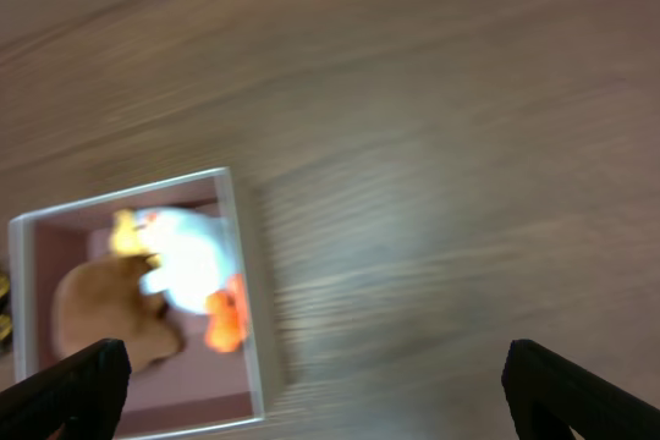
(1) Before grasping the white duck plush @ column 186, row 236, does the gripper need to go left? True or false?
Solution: True.
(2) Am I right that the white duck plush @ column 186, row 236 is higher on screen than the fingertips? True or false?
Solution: True.
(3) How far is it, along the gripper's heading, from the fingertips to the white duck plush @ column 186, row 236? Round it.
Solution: 9 in.
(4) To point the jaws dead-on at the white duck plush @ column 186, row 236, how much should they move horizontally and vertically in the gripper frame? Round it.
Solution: 4 in to the left and 3 in down.
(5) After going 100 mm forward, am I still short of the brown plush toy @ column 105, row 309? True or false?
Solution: True.
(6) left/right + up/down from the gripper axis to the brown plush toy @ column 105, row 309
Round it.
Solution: 7 in to the left and 5 in down.
